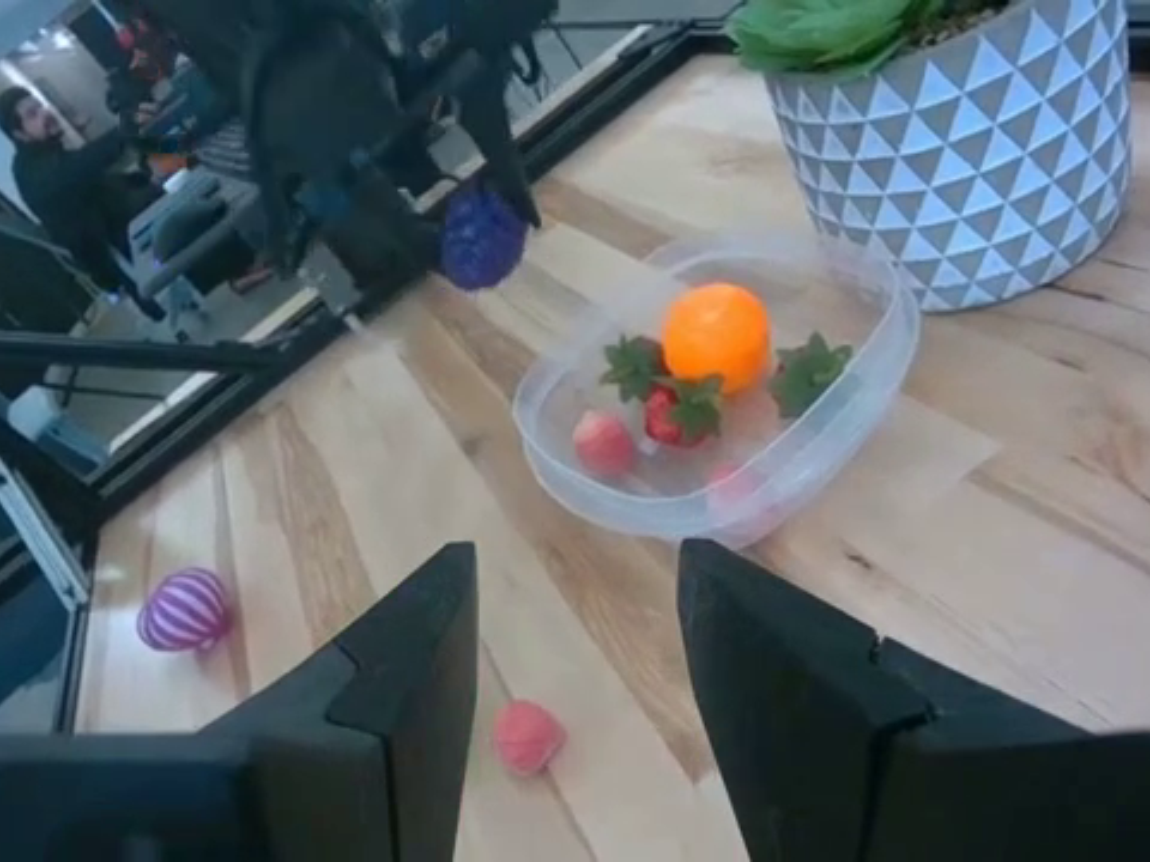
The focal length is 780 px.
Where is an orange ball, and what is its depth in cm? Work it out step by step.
Pixel: (719, 314)
Opposite edges: (662, 338), (770, 338)
Apparent size = 770 - 662 = 108 px
True size ≈ 5.2 cm
Distance from the camera = focal length * true size / apparent size = 780 * 5.2 / 108 = 37.6 cm
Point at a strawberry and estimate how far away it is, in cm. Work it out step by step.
Pixel: (681, 420)
Opposite edges: (645, 411), (719, 411)
Apparent size = 719 - 645 = 74 px
True size ≈ 3.6 cm
Distance from the camera = focal length * true size / apparent size = 780 * 3.6 / 74 = 37.9 cm
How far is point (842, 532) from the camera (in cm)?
31.4
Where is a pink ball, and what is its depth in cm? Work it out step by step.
Pixel: (185, 618)
Opposite edges: (142, 609), (226, 609)
Apparent size = 226 - 142 = 84 px
True size ≈ 5.0 cm
Distance from the camera = focal length * true size / apparent size = 780 * 5.0 / 84 = 46.4 cm
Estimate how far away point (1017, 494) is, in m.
0.29
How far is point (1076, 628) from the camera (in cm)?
24.6
